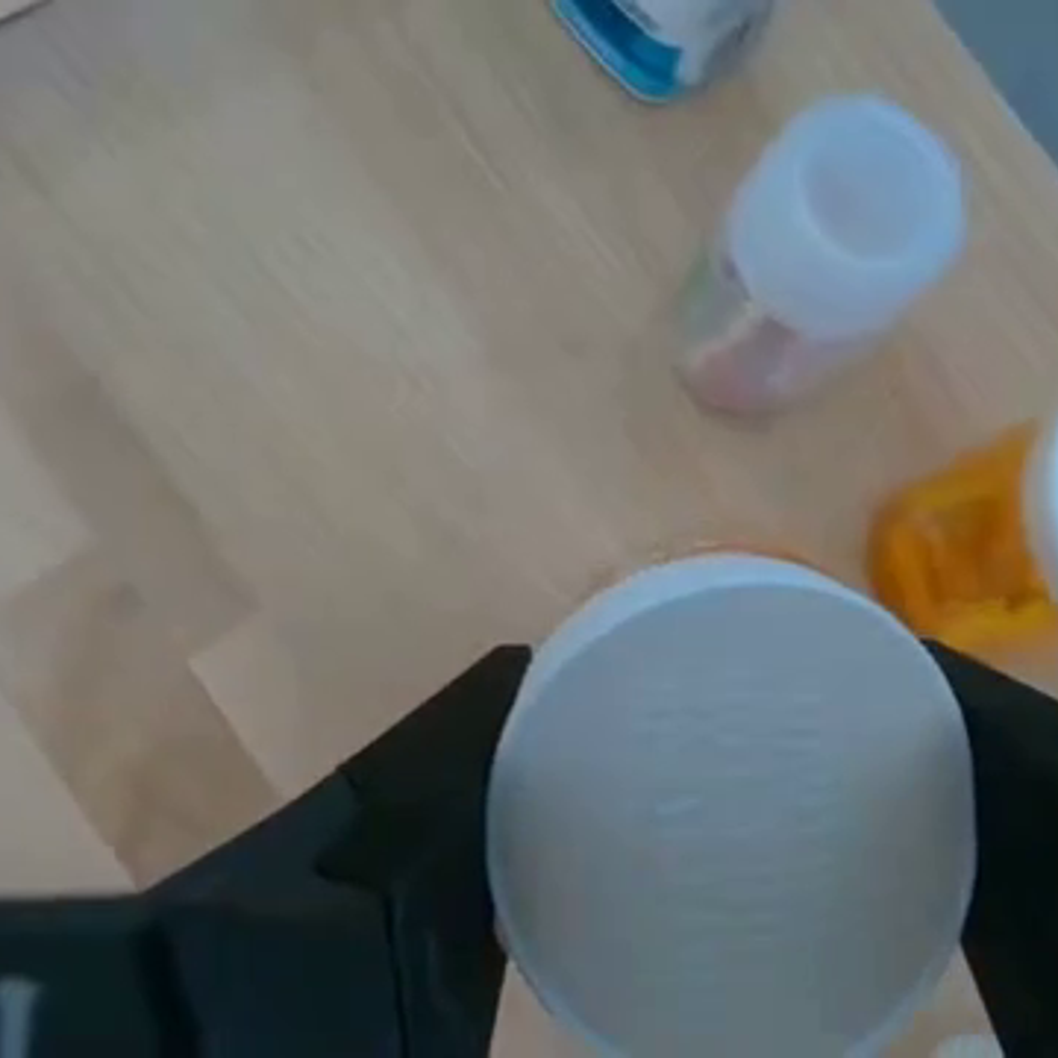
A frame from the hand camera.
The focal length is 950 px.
Tell me the width of the round white cap at <844, 236> in the real world.
About 3.1 cm
The round white cap at <844, 236> — depth?
About 13.9 cm
